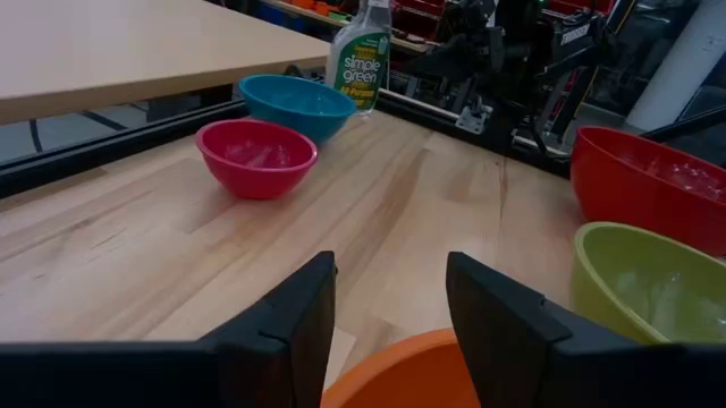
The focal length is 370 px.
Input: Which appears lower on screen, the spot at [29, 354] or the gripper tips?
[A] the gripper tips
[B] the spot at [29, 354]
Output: B
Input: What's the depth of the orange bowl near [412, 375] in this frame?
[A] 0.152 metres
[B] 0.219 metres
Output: A
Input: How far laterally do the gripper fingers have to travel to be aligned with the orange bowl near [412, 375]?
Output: Right by 0.009 metres
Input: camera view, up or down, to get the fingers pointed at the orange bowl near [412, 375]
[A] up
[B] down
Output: B
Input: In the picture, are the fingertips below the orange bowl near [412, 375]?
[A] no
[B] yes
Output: A
